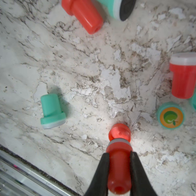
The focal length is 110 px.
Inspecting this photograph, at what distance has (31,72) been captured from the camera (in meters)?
0.152

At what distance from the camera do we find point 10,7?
0.450 ft

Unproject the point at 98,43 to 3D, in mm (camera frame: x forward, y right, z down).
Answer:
(114, 1, -52)

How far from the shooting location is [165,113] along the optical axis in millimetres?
102

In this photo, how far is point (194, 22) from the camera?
8.1cm

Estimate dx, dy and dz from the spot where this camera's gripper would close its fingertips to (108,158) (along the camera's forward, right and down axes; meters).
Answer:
(-0.007, -0.008, -0.005)

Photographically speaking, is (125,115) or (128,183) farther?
(125,115)

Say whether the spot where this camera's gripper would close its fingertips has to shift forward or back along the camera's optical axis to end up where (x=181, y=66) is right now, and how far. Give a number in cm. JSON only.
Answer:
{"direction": "back", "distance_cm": 2.0}

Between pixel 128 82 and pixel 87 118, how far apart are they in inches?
2.63

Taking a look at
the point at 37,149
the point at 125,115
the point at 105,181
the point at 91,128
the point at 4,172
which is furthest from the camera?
the point at 4,172

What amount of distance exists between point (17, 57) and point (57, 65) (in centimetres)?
5.3

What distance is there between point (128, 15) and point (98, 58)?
0.047 meters

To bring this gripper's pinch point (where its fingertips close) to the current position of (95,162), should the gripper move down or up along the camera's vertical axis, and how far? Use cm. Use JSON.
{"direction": "down", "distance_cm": 3.5}

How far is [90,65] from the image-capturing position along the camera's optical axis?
0.123 metres

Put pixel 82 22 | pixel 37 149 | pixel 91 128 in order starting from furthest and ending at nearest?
pixel 37 149
pixel 91 128
pixel 82 22

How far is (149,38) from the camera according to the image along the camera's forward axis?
0.317ft

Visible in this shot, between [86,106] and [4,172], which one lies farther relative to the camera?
[4,172]

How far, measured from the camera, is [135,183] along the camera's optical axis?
0.205ft

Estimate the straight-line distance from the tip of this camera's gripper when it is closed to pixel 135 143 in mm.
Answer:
47

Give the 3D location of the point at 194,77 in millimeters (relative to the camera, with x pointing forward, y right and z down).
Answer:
(75, 77, -16)

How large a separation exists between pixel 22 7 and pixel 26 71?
0.209 feet

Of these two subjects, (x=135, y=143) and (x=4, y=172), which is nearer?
(x=135, y=143)

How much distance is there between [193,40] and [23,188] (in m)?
0.325

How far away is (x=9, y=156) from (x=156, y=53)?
0.264m

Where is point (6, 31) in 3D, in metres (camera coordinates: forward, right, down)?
(0.147, -0.104, -0.072)

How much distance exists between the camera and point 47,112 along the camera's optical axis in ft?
0.439

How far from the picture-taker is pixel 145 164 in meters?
0.133
